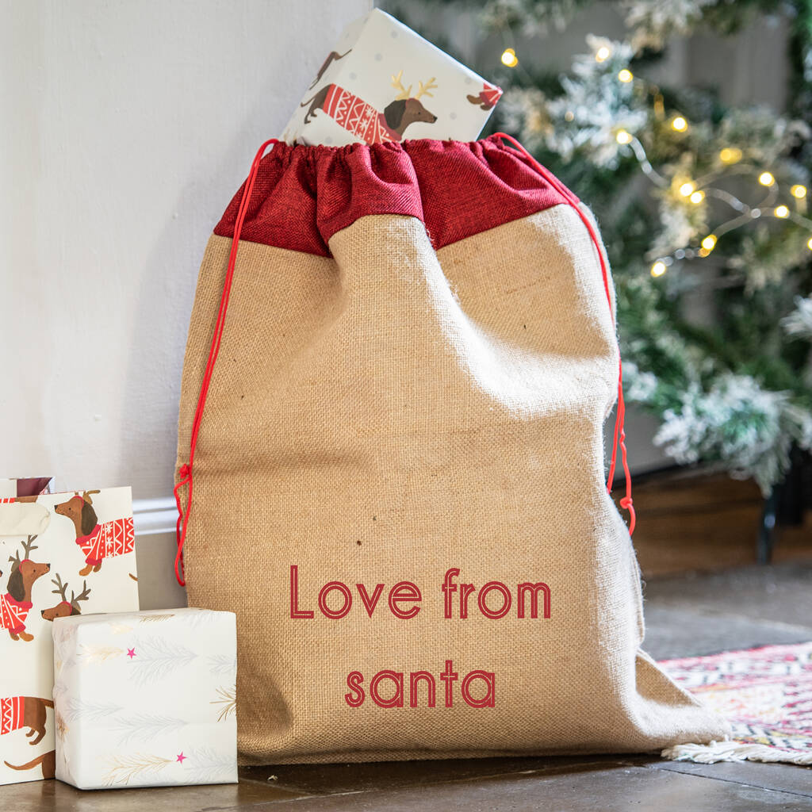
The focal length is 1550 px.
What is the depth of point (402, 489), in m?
1.485
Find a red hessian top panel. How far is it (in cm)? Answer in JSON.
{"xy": [387, 189], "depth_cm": 152.5}
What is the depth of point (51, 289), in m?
1.595
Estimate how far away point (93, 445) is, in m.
1.637
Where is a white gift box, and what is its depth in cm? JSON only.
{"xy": [391, 90], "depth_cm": 159.8}
